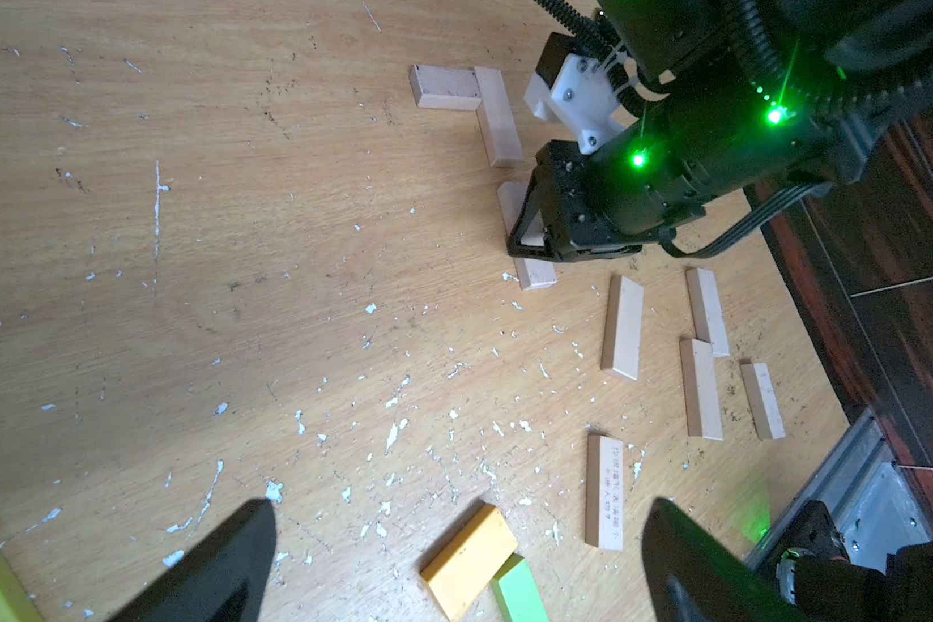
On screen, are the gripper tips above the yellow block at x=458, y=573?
Yes.
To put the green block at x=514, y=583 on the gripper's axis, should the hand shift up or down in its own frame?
To aim directly at the green block at x=514, y=583, the end effector must shift, in its own frame, down.
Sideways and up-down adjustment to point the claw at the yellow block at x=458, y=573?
To face the yellow block at x=458, y=573 head-on, the hand should translate 0.5 cm to the right and 15.5 cm down.
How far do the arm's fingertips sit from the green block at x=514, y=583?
Straight-line range from the fingertips to the green block at x=514, y=583: 19.9 cm.
